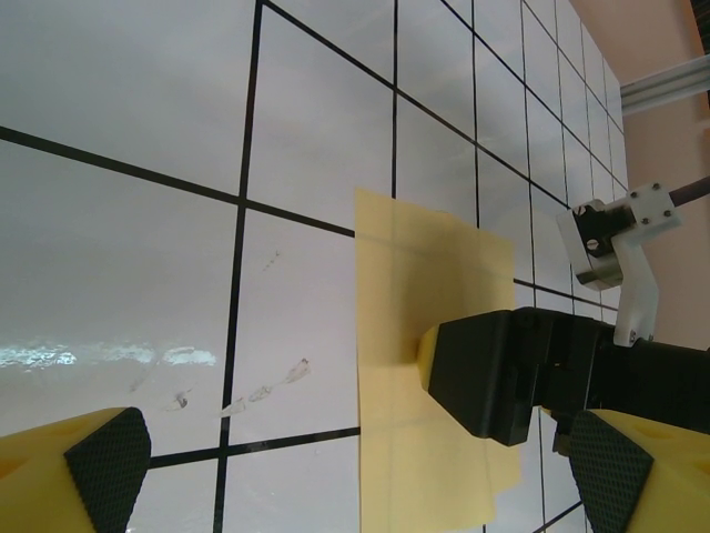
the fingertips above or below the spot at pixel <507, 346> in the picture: Below.
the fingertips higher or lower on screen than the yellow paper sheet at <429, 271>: Lower.
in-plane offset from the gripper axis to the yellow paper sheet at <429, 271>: Right by 0.046 metres / down by 0.053 metres.
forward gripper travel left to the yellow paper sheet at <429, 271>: 0.180 metres.
